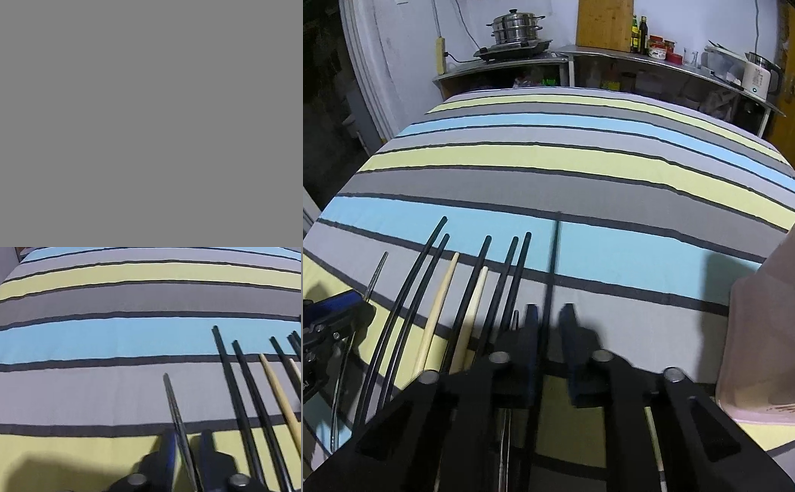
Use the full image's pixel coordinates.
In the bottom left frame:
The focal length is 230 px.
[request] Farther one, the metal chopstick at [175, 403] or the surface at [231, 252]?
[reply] The surface at [231, 252].
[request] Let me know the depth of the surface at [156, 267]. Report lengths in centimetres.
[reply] 24.7 centimetres.
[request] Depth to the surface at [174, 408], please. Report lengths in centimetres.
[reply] 14.0 centimetres.
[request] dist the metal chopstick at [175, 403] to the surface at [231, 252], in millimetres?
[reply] 253 millimetres.
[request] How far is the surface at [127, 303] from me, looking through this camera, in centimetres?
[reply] 20.5 centimetres.
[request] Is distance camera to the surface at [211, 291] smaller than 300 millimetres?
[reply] Yes.
